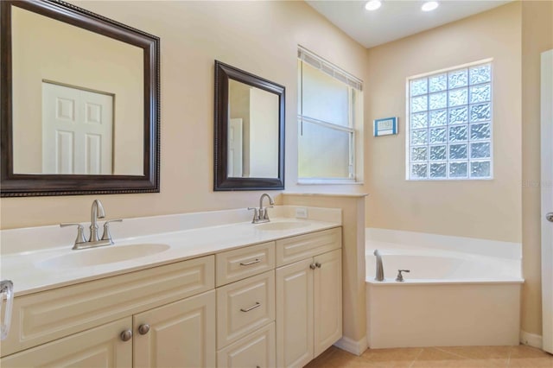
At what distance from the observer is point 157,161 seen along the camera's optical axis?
1593 mm

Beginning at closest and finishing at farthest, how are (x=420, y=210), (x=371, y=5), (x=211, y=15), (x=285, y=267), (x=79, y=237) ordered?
1. (x=79, y=237)
2. (x=285, y=267)
3. (x=211, y=15)
4. (x=371, y=5)
5. (x=420, y=210)

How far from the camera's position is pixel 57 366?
0.84 metres

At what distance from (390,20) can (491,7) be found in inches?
34.8

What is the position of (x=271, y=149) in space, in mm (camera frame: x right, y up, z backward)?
(-38, 274, -2307)

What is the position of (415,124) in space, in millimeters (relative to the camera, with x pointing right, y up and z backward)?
(1559, 666, -3230)

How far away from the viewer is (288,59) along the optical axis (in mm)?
2471

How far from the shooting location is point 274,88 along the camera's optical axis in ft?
7.61

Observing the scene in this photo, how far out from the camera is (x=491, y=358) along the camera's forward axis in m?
1.89

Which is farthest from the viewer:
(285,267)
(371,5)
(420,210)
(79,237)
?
(420,210)

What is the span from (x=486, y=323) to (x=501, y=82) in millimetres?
2120

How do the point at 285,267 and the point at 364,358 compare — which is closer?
the point at 285,267

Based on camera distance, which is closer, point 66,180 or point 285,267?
point 66,180

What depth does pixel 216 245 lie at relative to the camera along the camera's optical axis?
1307 mm

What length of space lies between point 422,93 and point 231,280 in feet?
9.80

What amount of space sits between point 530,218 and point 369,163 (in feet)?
5.67

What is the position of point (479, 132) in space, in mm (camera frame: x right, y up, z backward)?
(1984, 503, -2812)

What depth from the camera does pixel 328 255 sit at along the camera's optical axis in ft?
6.13

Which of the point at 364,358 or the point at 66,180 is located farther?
the point at 364,358

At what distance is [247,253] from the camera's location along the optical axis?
4.49ft

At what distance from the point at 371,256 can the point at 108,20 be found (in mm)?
2642

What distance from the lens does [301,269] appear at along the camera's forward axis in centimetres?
166

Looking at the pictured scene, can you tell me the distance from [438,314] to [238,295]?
1580 mm
